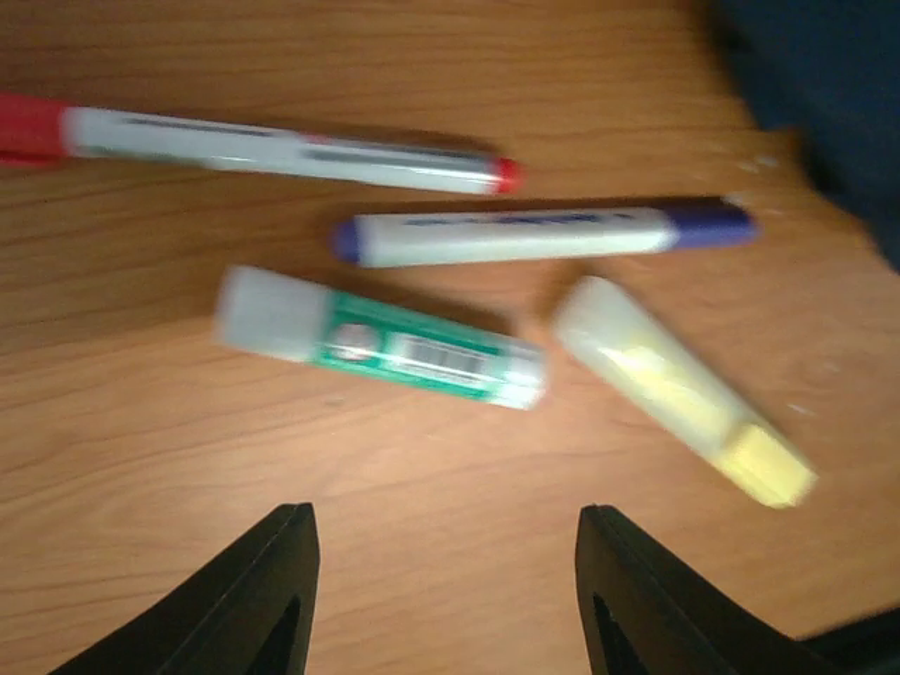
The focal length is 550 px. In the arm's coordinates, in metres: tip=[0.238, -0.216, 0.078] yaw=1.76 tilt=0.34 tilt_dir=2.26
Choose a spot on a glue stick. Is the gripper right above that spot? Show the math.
Glue stick: at (381, 342)
Spot straight below the gripper: (378, 401)
Error right in the image ≈ -0.002 m
Error up in the image ≈ 0.023 m
Image right, in the arm's axes = (cos(yaw), sin(yaw)) = (cos(1.76), sin(1.76)) = (-0.188, 0.982)
Image up, in the arm's axes = (-sin(yaw), cos(yaw)) = (-0.982, -0.188)
Move = error right * image right + error up * image up = -0.002 * (-0.188, 0.982) + 0.023 * (-0.982, -0.188) = (-0.022, -0.006) m
Goal = tip + move = (0.238, -0.216) + (-0.022, -0.006) = (0.216, -0.222) m
Distance to move = sqrt((-0.022)^2 + (-0.006)^2) = 0.023 m
Lined up (within 0.02 m)? 0.023 >= 0.02, so no
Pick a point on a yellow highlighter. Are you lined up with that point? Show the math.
Yellow highlighter: at (675, 387)
Spot straight below the gripper: (378, 401)
Error right in the image ≈ 0.087 m
Error up in the image ≈ 0.000 m
Image right, in the arm's axes = (cos(yaw), sin(yaw)) = (cos(1.76), sin(1.76)) = (-0.188, 0.982)
Image up, in the arm's axes = (-sin(yaw), cos(yaw)) = (-0.982, -0.188)
Move = error right * image right + error up * image up = 0.087 * (-0.188, 0.982) + 0.000 * (-0.982, -0.188) = (-0.016, 0.085) m
Goal = tip + move = (0.238, -0.216) + (-0.016, 0.085) = (0.222, -0.131) m
Distance to move = sqrt((-0.016)^2 + 0.085^2) = 0.086 m
Lined up (within 0.02 m)? 0.086 >= 0.02, so no
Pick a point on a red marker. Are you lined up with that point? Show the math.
Red marker: at (283, 148)
Spot straight below the gripper: (378, 401)
Error right in the image ≈ -0.021 m
Error up in the image ≈ 0.067 m
Image right, in the arm's axes = (cos(yaw), sin(yaw)) = (cos(1.76), sin(1.76)) = (-0.188, 0.982)
Image up, in the arm's axes = (-sin(yaw), cos(yaw)) = (-0.982, -0.188)
Move = error right * image right + error up * image up = -0.021 * (-0.188, 0.982) + 0.067 * (-0.982, -0.188) = (-0.062, -0.033) m
Goal = tip + move = (0.238, -0.216) + (-0.062, -0.033) = (0.176, -0.249) m
Distance to move = sqrt((-0.062)^2 + (-0.033)^2) = 0.070 m
Lined up (within 0.02 m)? 0.070 >= 0.02, so no
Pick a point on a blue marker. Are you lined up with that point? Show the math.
Blue marker: at (542, 232)
Spot straight below the gripper: (378, 401)
Error right in the image ≈ 0.043 m
Error up in the image ≈ 0.047 m
Image right, in the arm's axes = (cos(yaw), sin(yaw)) = (cos(1.76), sin(1.76)) = (-0.188, 0.982)
Image up, in the arm's axes = (-sin(yaw), cos(yaw)) = (-0.982, -0.188)
Move = error right * image right + error up * image up = 0.043 * (-0.188, 0.982) + 0.047 * (-0.982, -0.188) = (-0.054, 0.033) m
Goal = tip + move = (0.238, -0.216) + (-0.054, 0.033) = (0.184, -0.183) m
Distance to move = sqrt((-0.054)^2 + 0.033^2) = 0.063 m
Lined up (within 0.02 m)? 0.063 >= 0.02, so no
